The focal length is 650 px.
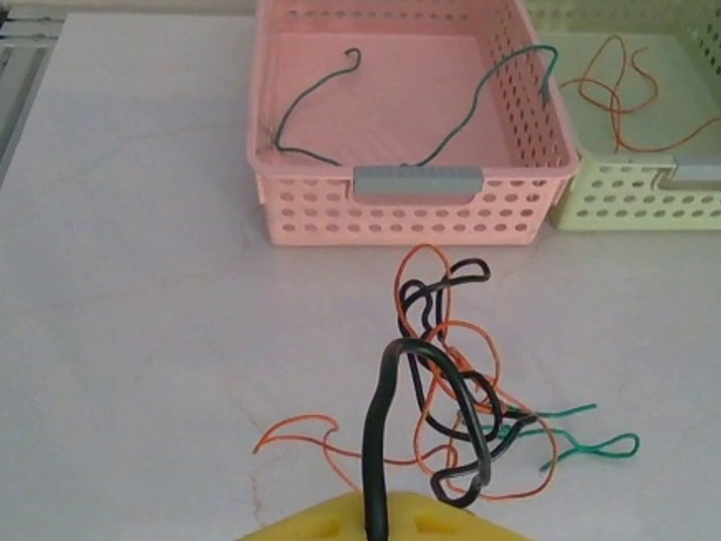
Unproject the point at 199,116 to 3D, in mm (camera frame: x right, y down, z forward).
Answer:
(-133, -127, 546)

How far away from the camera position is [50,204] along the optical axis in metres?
0.475

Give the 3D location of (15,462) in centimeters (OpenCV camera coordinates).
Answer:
(-18.9, 10.5, 35.6)

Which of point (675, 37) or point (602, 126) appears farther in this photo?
point (675, 37)

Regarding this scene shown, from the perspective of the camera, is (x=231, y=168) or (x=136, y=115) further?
(x=136, y=115)

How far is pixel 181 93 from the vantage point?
1.849 feet

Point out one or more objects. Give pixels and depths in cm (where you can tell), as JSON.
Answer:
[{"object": "green basket", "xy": [668, 199], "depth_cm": 45.4}, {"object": "dark cable", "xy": [309, 90]}, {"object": "black cable", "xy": [373, 435]}, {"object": "pink basket", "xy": [413, 214], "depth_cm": 43.4}]

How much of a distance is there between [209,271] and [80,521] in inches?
6.88

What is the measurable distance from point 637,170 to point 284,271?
0.245 meters

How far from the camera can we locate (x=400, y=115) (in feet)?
1.818

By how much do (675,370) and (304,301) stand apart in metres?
0.246

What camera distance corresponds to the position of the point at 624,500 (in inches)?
14.18

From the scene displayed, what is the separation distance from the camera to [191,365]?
399mm

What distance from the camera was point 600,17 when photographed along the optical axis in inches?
25.27

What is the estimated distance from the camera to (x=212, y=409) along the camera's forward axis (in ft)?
1.255

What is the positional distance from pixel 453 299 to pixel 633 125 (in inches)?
10.25

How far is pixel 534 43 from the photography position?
490 mm

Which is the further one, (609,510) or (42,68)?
(42,68)
